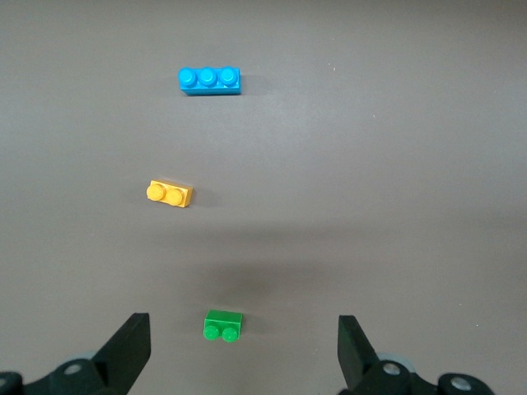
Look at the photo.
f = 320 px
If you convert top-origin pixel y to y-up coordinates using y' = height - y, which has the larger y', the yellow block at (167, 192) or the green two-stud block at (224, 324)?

the yellow block

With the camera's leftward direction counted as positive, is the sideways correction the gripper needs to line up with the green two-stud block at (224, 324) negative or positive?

positive

